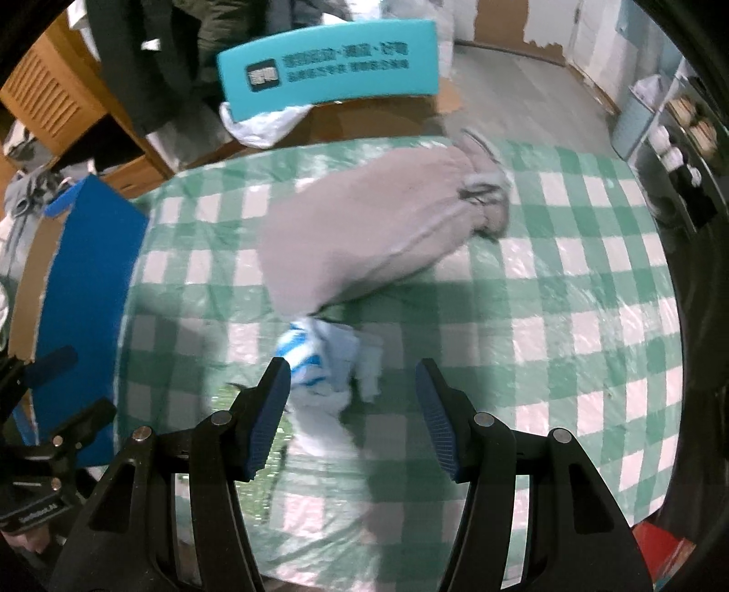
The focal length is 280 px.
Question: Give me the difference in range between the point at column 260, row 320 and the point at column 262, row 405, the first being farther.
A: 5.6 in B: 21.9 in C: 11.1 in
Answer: A

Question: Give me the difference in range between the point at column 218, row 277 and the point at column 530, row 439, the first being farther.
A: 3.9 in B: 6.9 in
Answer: B

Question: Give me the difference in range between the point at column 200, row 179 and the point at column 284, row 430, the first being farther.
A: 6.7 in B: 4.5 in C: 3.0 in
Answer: C

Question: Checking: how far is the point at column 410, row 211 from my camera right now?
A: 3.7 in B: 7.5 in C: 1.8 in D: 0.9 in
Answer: B

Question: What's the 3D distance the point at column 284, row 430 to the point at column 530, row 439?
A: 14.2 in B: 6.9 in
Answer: B

